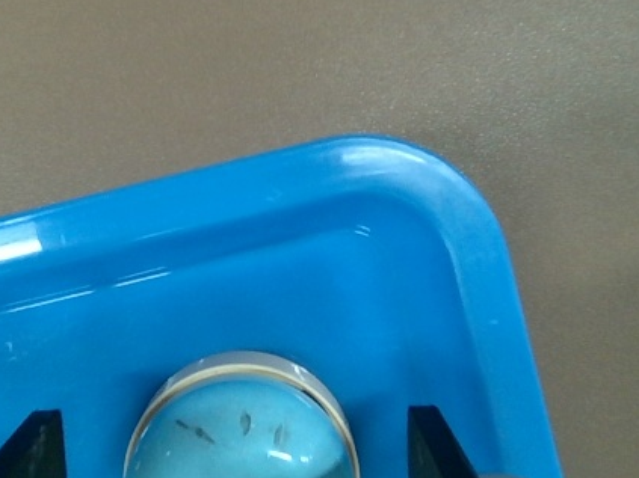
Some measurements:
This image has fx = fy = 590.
nearest to cam (the surface at (328,269)|the surface at (456,186)): the surface at (456,186)
deeper of the surface at (32,24) and the light-blue domed bell @ (240,468): the surface at (32,24)
straight-line distance the surface at (393,296) to the surface at (194,438): 7 cm
distance camera to the surface at (382,226): 16 cm
depth reading for the surface at (547,8): 17 cm
the surface at (393,296) distance from viewpoint: 17 cm
lens-to-surface at (194,438) distance: 14 cm
